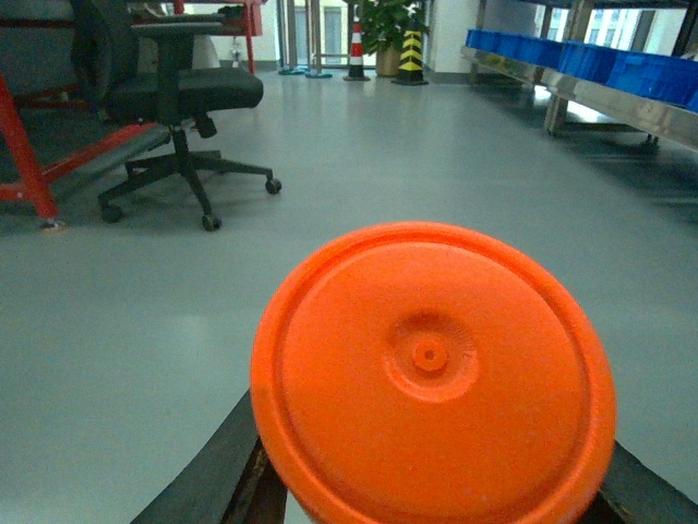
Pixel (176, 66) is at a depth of 123 cm.
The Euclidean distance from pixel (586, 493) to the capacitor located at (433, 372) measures 3 cm.
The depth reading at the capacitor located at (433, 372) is 6 cm.
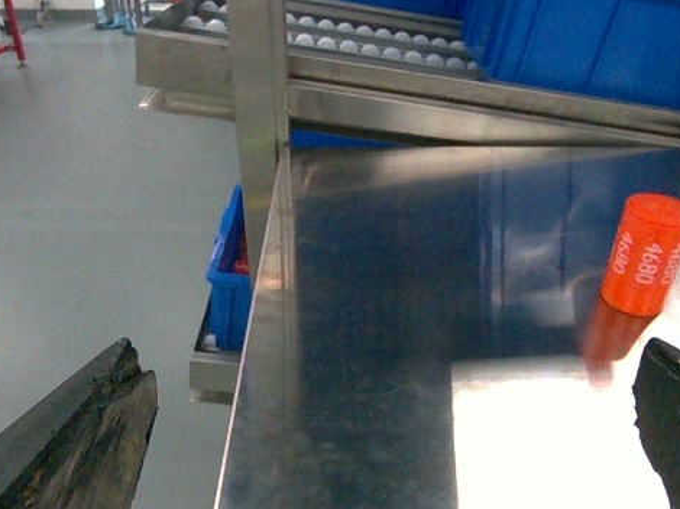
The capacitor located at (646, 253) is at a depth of 42 cm.
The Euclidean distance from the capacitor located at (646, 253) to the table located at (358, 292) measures 22 cm.
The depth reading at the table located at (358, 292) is 48 cm.
